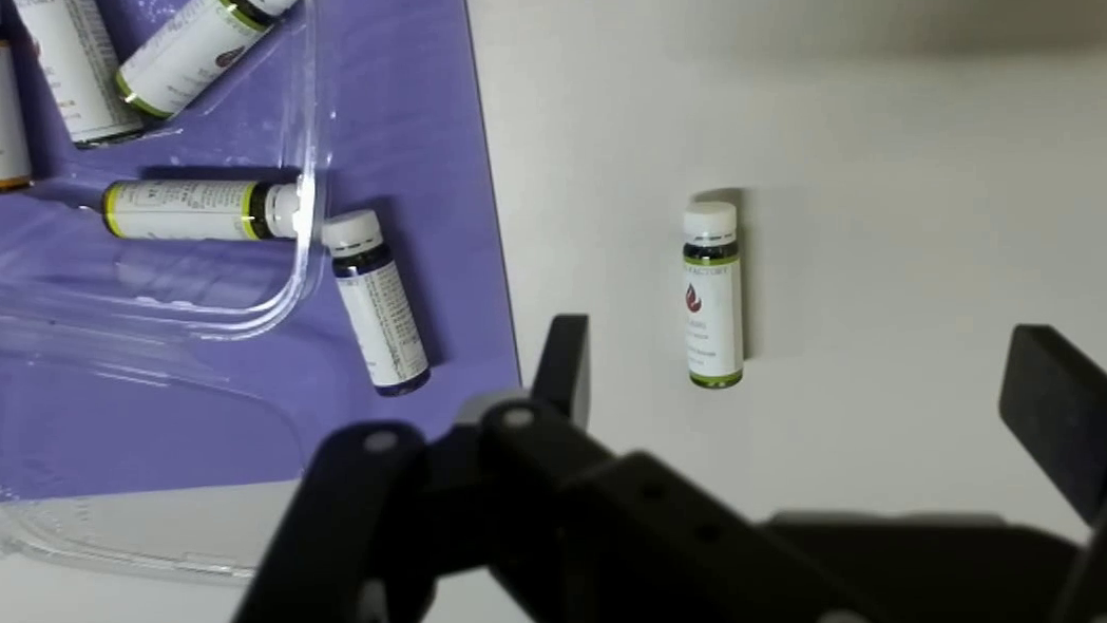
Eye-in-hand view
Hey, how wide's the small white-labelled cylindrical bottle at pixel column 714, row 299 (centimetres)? I'd estimate 2.5 centimetres.
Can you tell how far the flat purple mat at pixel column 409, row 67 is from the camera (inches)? It's about 12.2 inches away.
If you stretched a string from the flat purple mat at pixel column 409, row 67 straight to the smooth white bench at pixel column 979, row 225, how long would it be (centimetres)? approx 24.7 centimetres
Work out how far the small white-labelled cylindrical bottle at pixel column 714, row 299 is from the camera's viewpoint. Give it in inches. The small white-labelled cylindrical bottle at pixel column 714, row 299 sits about 12.6 inches away.
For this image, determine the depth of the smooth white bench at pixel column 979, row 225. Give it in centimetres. 33.4 centimetres, roughly.
